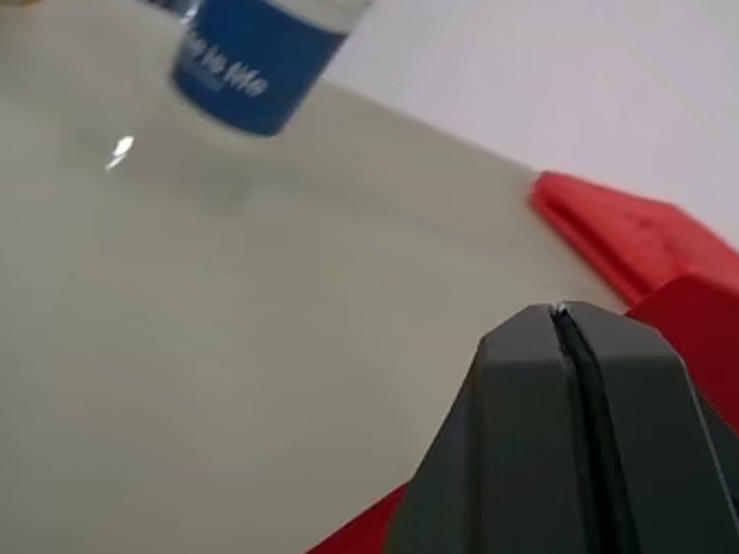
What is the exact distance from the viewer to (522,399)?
69mm

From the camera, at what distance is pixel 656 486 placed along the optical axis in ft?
0.199

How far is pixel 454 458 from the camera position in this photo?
0.068 meters

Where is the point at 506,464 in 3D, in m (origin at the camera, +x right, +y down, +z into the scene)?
(0.010, 0.014, 0.063)

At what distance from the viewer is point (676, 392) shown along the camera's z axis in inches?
2.71

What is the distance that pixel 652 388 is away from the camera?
6.9 centimetres

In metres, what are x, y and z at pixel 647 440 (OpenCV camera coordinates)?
(0.021, 0.012, 0.064)

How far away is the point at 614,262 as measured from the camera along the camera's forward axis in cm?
54.8

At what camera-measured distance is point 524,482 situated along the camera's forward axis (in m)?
0.062

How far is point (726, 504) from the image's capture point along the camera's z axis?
0.196ft

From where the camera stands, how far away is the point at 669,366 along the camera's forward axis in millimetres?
72

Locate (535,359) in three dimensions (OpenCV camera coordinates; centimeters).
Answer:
(1.4, 0.7, 7.4)
